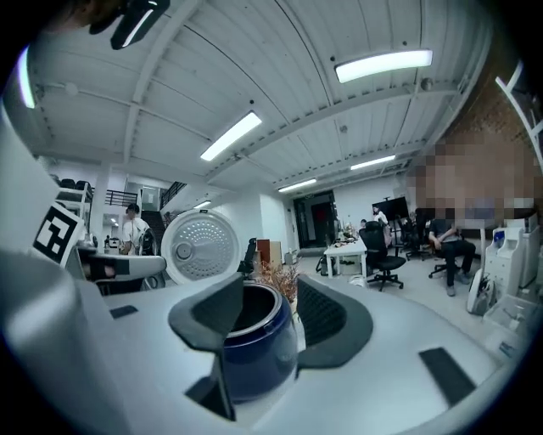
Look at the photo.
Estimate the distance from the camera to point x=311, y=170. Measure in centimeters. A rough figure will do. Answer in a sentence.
In camera coordinates, point x=311, y=170 has a depth of 373 centimetres.
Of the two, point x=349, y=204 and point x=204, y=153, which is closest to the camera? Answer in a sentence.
Between point x=349, y=204 and point x=204, y=153, the one more in the foreground is point x=204, y=153.
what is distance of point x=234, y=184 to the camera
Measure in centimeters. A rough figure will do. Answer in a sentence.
The estimated depth of point x=234, y=184 from the camera is 416 centimetres.
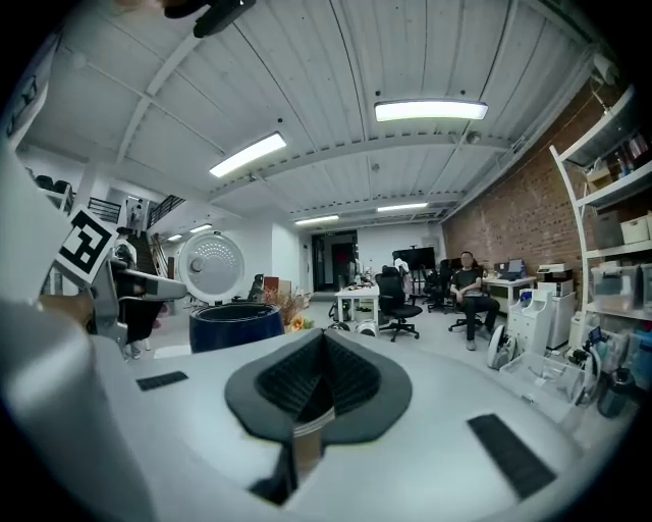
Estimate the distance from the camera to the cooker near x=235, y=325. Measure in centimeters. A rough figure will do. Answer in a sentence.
In camera coordinates, the cooker near x=235, y=325 has a depth of 30 centimetres.
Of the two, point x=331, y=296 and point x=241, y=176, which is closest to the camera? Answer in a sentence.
Between point x=331, y=296 and point x=241, y=176, the one more in the foreground is point x=241, y=176.
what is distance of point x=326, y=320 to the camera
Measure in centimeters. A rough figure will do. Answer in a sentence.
The estimated depth of point x=326, y=320 from the camera is 327 centimetres.
